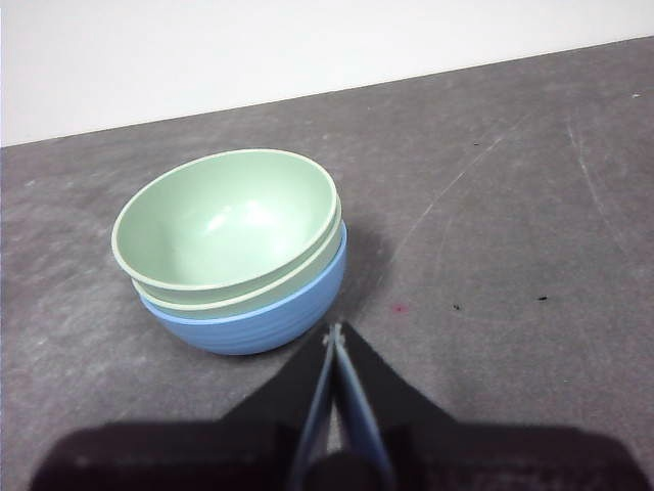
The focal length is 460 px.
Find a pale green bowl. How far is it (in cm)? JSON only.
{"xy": [219, 227], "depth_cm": 34.9}
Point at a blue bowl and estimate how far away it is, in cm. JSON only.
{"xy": [267, 327], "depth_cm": 25.8}
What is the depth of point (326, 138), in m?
0.582
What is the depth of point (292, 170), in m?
0.322
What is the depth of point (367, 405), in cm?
8.5
